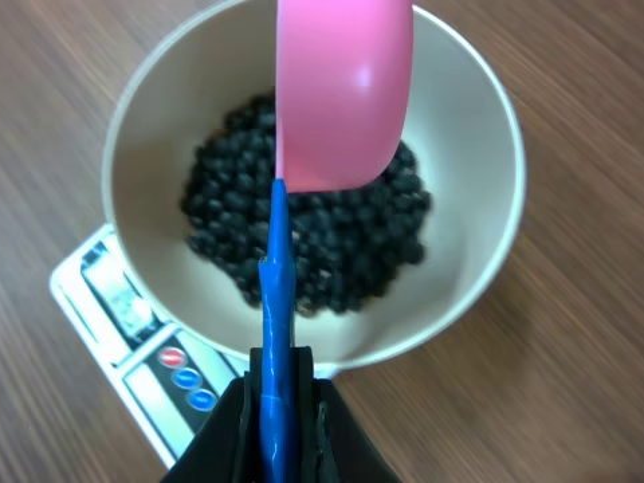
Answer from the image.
d_depth(the bowl at x=490, y=128, the scoop at x=344, y=93): 7.1 cm
the scoop at x=344, y=93 / the beans at x=328, y=255 distance: 10.7 cm
3D distance between the bowl at x=490, y=128 and pixel x=168, y=185: 15.1 cm
depth reading for the beans at x=328, y=255: 21.3 cm
viewer distance to pixel x=400, y=67: 11.7 cm
